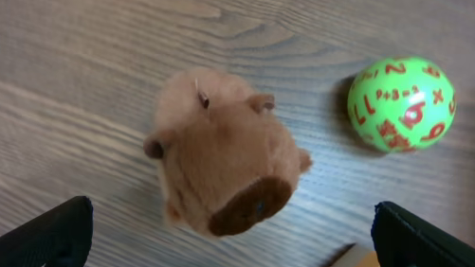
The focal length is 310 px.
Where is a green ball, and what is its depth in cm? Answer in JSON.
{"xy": [401, 97], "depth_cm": 18.3}
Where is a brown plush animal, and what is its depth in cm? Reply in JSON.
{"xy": [232, 164], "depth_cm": 12.9}
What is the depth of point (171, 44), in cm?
25.8
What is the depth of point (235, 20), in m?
0.27
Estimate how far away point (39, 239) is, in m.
0.07
